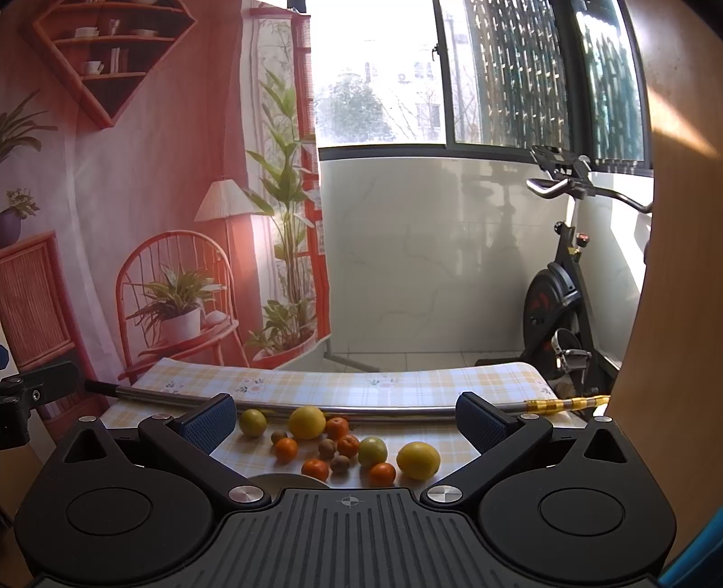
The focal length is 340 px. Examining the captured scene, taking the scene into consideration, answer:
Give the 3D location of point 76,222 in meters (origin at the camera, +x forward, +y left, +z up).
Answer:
(0.613, 0.672, 0.234)

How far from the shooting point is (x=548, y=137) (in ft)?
4.565

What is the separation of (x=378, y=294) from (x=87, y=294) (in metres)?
1.266

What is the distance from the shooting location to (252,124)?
994 millimetres

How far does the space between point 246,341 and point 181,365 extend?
0.401 m

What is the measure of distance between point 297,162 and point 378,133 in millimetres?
537

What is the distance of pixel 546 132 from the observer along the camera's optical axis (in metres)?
1.386

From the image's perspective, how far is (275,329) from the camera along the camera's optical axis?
1.290 metres

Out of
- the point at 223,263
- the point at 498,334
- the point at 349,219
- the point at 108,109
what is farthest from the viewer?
the point at 498,334

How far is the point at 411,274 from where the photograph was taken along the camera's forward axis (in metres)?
1.596

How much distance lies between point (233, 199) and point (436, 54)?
4.092 ft

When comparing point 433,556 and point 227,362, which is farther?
point 227,362

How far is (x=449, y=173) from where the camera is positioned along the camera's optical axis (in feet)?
4.619

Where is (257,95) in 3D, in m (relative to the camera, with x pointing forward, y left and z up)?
(0.973, 0.315, 0.778)

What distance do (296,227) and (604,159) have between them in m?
1.527

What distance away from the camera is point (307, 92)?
1151mm

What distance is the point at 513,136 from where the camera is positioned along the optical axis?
143.8cm

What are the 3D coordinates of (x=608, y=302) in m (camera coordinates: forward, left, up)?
(1.092, -1.089, 0.058)

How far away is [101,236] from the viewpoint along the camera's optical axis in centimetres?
68.5

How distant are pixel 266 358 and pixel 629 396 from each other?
117.2cm

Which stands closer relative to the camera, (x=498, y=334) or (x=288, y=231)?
(x=288, y=231)

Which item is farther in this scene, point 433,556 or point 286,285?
point 286,285

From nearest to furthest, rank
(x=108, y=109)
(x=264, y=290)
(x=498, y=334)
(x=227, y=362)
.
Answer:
(x=108, y=109) < (x=227, y=362) < (x=264, y=290) < (x=498, y=334)
